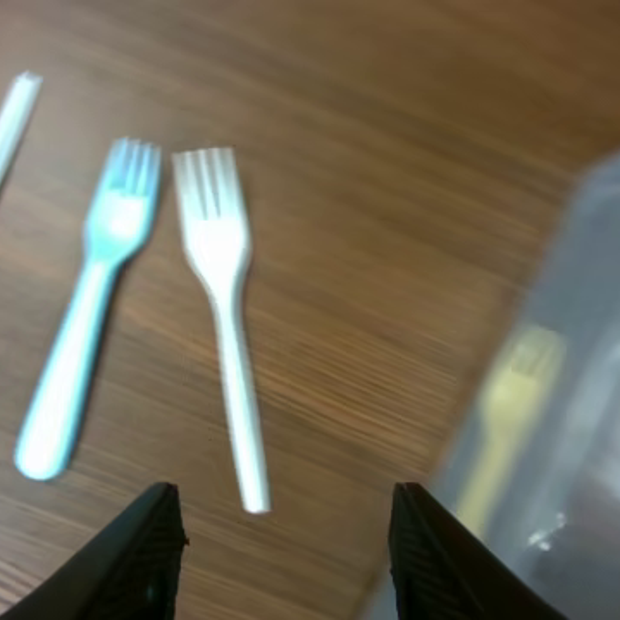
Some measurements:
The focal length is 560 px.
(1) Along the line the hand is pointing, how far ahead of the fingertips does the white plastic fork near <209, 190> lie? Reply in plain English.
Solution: 19.1 centimetres more.
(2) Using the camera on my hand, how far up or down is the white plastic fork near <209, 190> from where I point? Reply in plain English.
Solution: Go 0.7 centimetres up.
